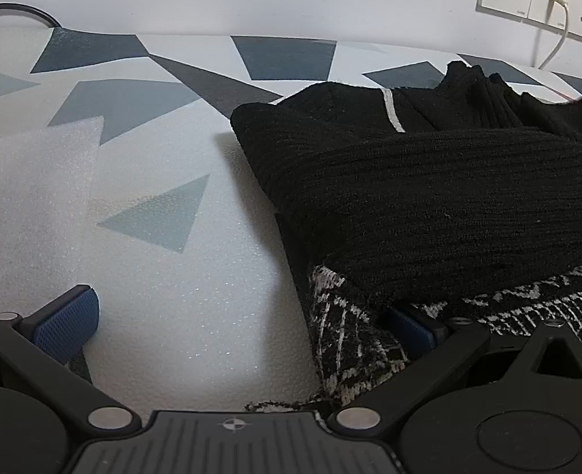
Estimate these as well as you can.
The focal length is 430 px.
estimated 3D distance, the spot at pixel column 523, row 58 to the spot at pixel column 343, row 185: 19.9 inches
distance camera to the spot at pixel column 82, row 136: 9.1 inches
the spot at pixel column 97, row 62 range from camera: 12.4 inches
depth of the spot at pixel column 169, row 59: 12.8 inches
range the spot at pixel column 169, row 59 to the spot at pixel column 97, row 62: 2.5 inches
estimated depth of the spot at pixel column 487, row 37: 18.0 inches
